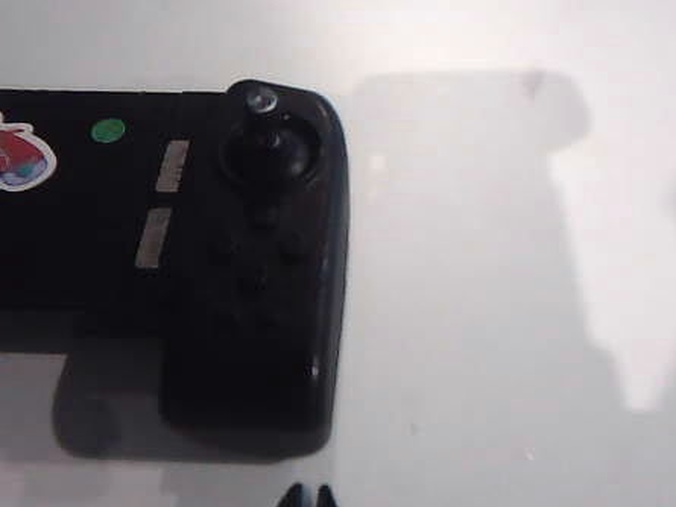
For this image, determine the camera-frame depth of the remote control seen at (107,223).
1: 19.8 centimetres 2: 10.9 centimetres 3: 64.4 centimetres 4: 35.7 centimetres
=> 1: 19.8 centimetres
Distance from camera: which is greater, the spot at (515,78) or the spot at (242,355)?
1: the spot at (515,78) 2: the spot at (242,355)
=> 1: the spot at (515,78)
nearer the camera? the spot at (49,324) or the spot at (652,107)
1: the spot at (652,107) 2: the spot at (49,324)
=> 2: the spot at (49,324)
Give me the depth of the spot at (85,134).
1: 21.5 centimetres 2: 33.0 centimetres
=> 1: 21.5 centimetres
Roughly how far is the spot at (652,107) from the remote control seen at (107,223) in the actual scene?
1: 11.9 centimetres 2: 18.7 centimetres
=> 2: 18.7 centimetres
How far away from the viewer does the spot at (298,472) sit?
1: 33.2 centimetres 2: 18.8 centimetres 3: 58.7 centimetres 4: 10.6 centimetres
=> 2: 18.8 centimetres
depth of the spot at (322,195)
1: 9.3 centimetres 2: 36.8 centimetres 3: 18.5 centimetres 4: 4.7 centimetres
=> 3: 18.5 centimetres
